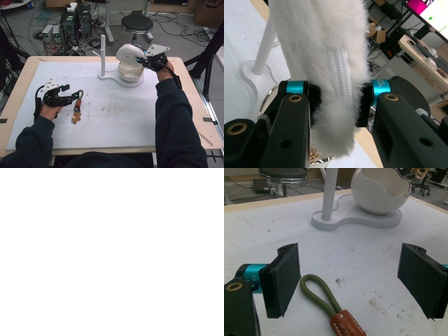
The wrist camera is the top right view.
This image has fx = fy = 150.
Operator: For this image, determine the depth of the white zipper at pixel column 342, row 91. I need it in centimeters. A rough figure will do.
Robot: Looks like 9 centimeters.
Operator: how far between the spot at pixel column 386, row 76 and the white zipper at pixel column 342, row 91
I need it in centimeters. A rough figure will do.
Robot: Looks like 211 centimeters.
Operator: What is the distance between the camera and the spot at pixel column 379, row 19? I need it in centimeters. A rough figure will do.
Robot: 269 centimeters or so.
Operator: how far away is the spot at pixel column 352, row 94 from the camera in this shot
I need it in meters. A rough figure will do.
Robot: Roughly 0.09 meters.
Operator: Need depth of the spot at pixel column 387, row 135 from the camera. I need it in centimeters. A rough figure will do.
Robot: 7 centimeters, roughly.
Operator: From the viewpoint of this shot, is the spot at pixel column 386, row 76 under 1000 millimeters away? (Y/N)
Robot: N.
